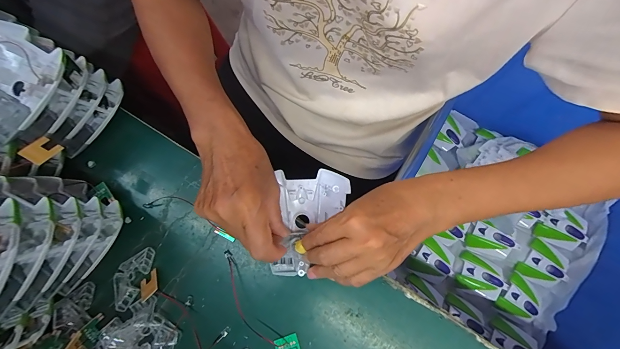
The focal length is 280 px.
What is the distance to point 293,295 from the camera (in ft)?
1.006

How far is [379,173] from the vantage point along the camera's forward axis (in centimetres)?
48.2

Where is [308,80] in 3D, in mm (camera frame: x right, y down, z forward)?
(-2, -122, 364)

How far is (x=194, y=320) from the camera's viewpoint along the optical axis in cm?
30.2

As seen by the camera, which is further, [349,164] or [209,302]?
[349,164]

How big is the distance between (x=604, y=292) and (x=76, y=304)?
85.5cm

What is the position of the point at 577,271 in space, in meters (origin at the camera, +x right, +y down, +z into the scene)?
(0.586, 0.212, 0.621)

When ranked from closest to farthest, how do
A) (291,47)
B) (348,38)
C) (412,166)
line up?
1. (348,38)
2. (291,47)
3. (412,166)

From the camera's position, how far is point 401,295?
0.300 metres

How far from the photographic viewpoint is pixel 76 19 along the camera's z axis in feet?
1.988

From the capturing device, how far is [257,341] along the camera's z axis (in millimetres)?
295

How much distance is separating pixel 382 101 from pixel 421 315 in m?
0.248

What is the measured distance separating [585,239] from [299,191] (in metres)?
0.714

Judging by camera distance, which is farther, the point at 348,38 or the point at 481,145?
the point at 481,145

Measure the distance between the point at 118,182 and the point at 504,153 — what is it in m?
0.782

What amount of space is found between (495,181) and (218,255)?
0.286m

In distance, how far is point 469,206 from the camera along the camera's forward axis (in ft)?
0.816

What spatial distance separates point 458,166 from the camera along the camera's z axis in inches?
28.38

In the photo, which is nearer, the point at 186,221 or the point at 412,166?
the point at 186,221

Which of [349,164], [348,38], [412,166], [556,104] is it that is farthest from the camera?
[556,104]

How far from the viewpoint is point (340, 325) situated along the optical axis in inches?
11.59

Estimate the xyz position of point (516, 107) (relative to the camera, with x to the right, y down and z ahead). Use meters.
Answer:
(0.464, -0.151, 0.637)

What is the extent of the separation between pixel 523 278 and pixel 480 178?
0.538 meters
